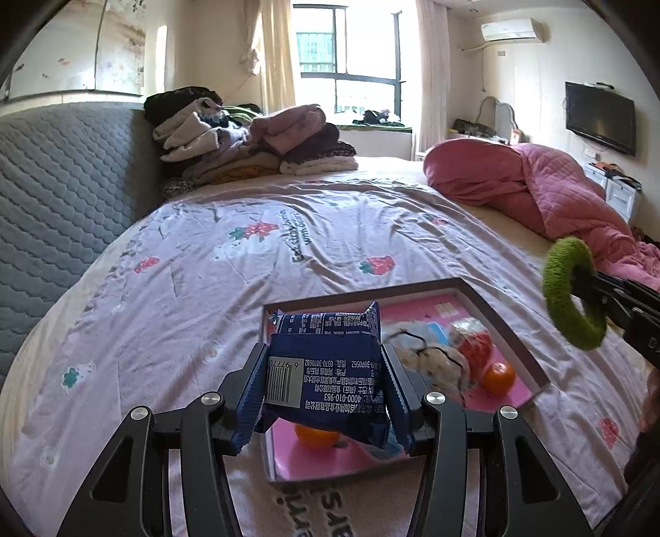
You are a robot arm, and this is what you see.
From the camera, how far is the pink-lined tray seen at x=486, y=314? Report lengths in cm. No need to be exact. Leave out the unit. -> 31
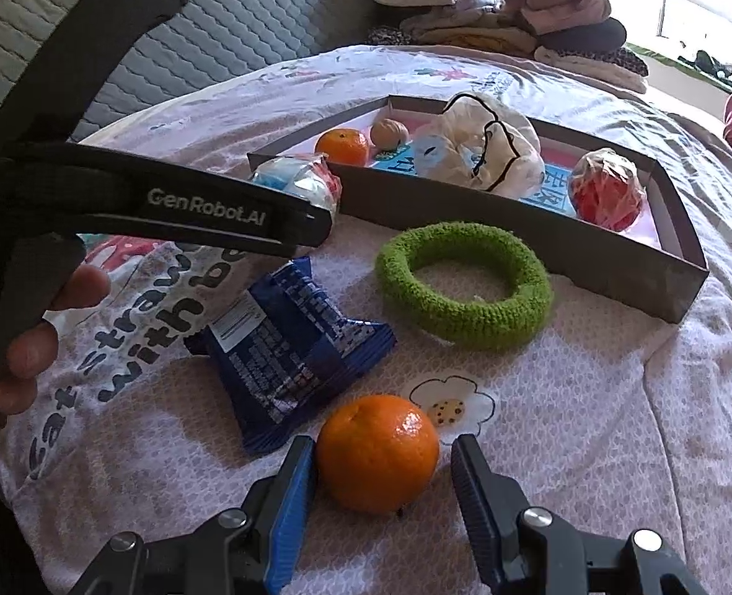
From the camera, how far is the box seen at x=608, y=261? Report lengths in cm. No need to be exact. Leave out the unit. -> 17
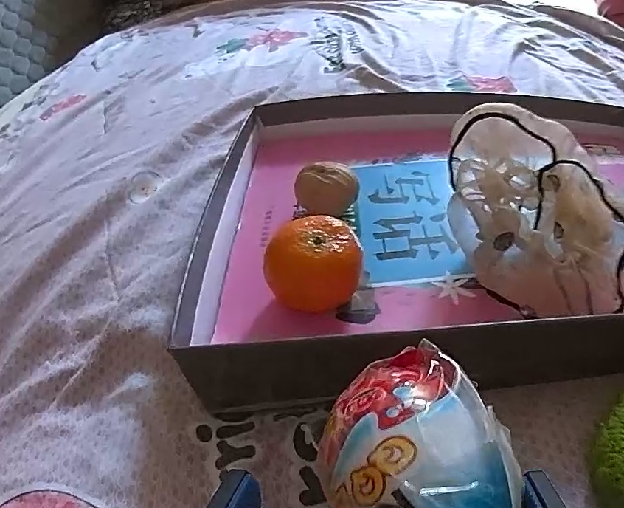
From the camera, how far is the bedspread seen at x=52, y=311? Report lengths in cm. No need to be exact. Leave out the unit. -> 22
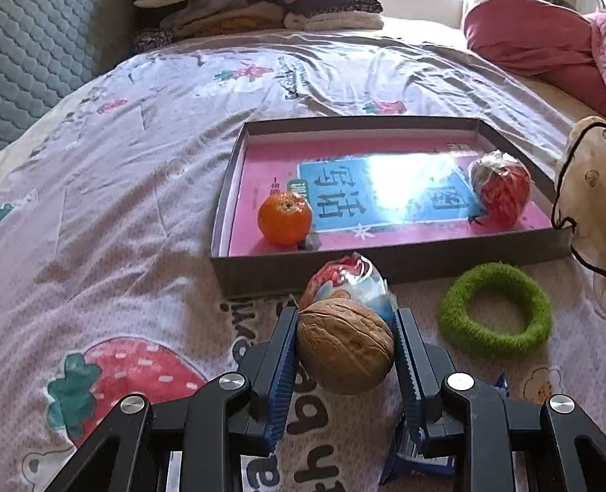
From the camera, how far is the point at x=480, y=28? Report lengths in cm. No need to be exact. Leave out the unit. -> 72
